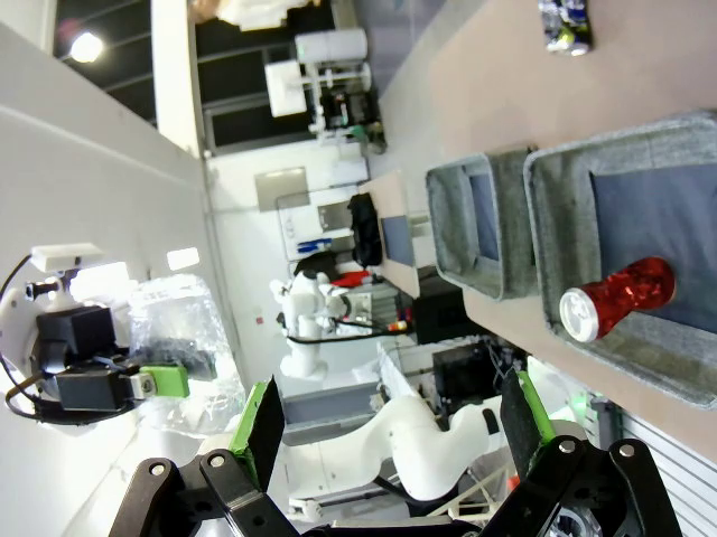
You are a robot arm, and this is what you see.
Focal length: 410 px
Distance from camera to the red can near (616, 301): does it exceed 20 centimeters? yes
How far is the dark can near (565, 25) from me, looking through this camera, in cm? 34.6 centimeters
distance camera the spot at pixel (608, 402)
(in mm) 608 millimeters
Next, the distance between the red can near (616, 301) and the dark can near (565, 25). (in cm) 29.9 centimeters
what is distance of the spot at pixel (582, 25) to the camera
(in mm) 342 millimeters
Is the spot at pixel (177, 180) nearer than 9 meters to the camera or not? yes
